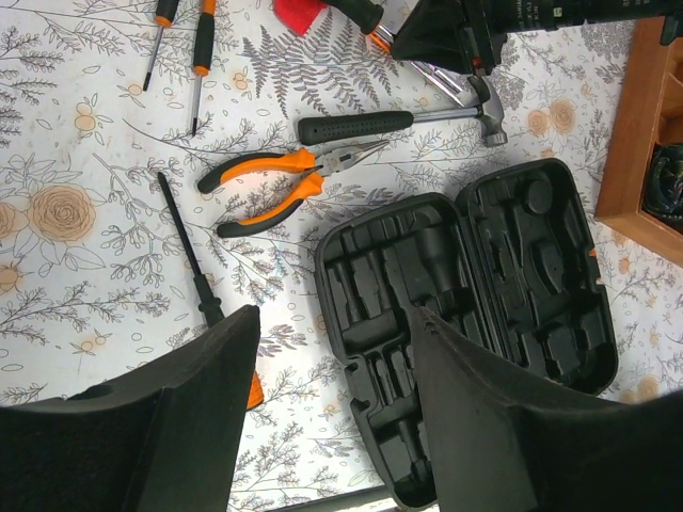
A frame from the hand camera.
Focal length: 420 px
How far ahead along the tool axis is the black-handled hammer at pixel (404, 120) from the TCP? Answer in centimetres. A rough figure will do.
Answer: 25 cm in the pointing direction.
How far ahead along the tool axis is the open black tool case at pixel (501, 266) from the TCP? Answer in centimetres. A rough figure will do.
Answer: 17 cm in the pointing direction.
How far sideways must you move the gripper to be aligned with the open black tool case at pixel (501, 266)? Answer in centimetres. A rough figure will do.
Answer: 15 cm to the right, more or less.
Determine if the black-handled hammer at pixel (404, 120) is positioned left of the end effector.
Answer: No.
